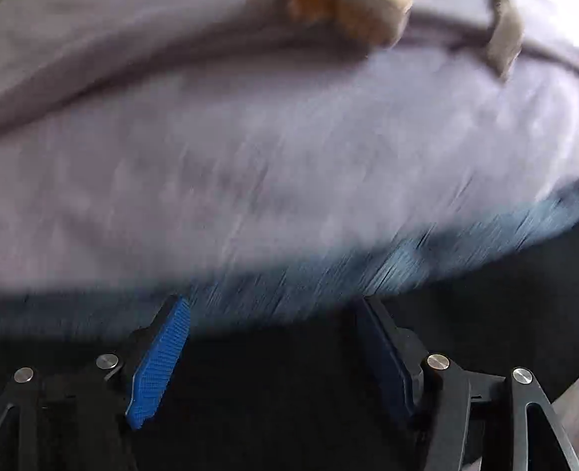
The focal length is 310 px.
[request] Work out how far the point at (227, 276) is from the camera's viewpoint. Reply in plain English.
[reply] Somewhere near 17.5 cm.
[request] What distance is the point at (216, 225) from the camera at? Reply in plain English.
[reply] The depth is 18.4 cm.
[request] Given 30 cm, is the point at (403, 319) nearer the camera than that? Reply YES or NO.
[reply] YES.
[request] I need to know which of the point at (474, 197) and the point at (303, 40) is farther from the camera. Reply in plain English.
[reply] I think the point at (303, 40).
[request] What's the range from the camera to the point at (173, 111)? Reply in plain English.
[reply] Approximately 23.0 cm.
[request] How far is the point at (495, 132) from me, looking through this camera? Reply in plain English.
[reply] About 22.2 cm from the camera.
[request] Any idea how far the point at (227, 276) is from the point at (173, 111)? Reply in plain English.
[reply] Straight line: 15.1 cm.
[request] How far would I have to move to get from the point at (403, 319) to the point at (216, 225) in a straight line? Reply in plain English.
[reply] Approximately 12.9 cm.
